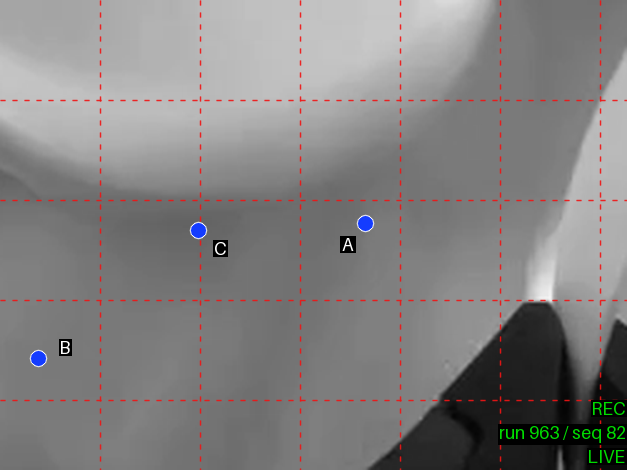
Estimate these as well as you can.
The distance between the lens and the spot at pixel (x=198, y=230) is 306mm.
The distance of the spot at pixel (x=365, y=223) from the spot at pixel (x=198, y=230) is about 64mm.
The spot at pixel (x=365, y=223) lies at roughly 324mm from the camera.
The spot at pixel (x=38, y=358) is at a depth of 289mm.
